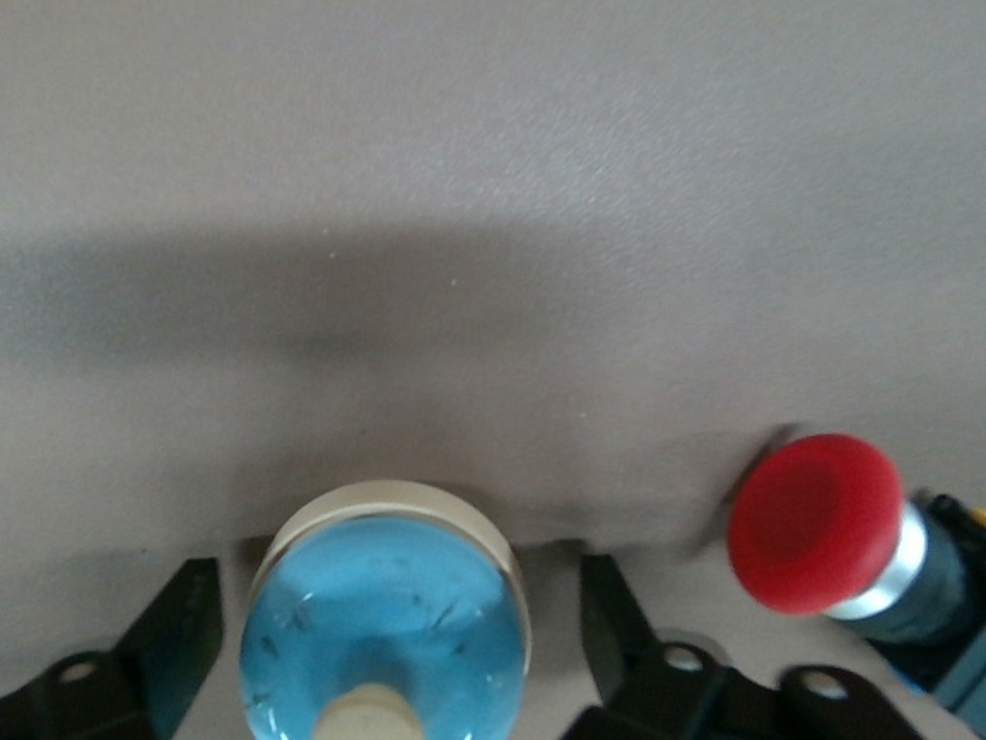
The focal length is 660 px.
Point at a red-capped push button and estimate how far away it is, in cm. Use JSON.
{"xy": [812, 530], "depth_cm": 12.6}
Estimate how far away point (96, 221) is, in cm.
14.2
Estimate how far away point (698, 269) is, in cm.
14.4
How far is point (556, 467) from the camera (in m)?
0.15
